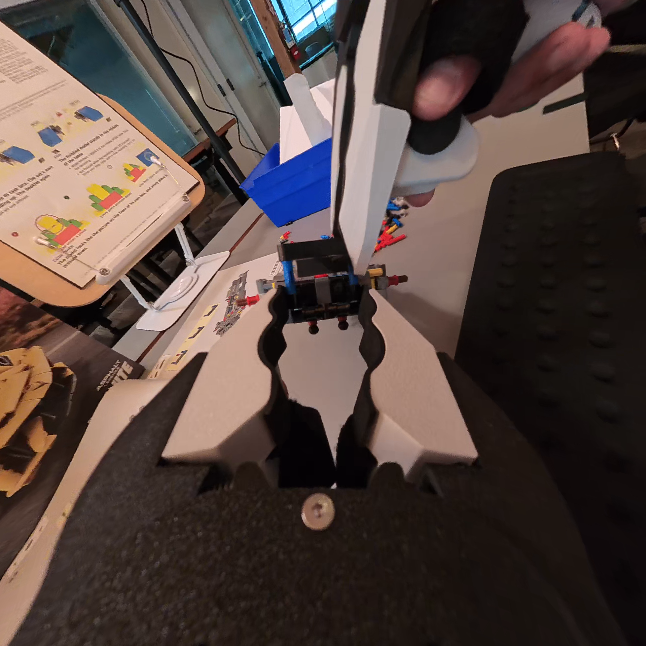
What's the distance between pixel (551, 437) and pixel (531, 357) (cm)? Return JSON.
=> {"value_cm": 4.8}
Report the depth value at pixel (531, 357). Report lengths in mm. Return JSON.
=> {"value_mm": 164}
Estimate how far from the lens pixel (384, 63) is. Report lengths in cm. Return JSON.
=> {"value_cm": 8.7}
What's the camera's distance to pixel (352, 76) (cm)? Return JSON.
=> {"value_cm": 12.6}
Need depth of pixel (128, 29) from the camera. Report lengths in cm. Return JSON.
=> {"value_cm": 332.4}
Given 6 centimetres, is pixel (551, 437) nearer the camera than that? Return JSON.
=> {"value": false}
